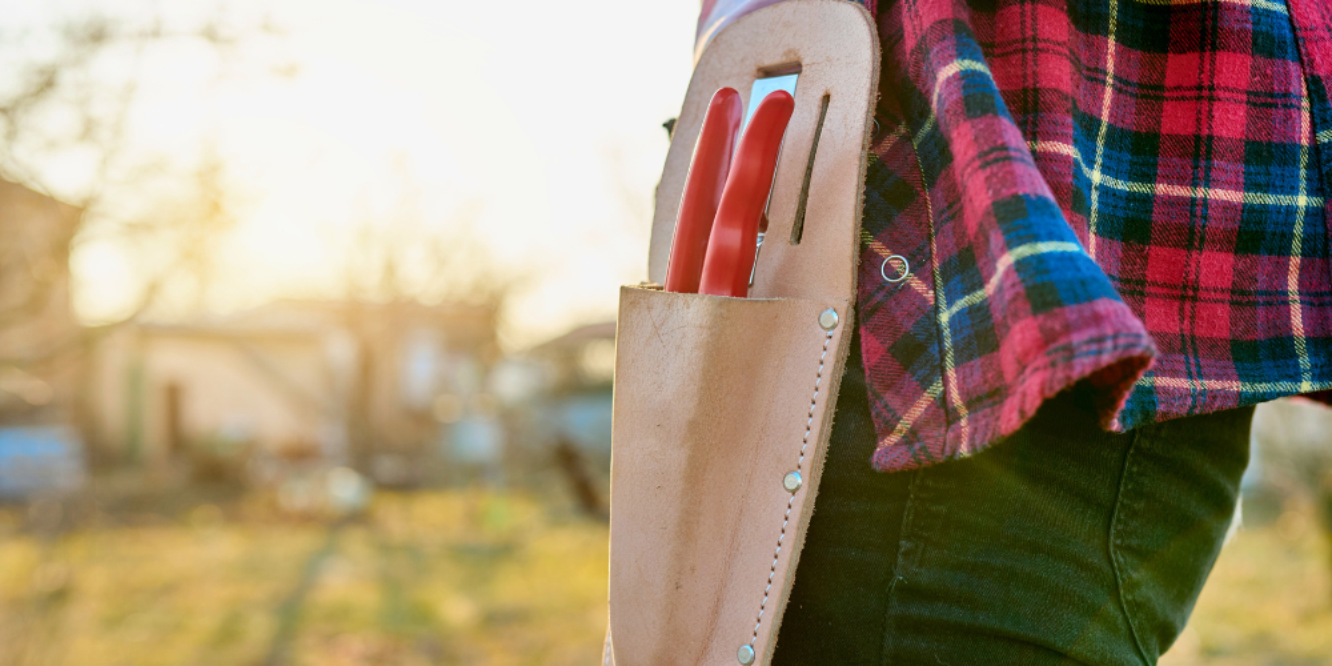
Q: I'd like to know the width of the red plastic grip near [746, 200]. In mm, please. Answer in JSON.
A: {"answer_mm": 18}
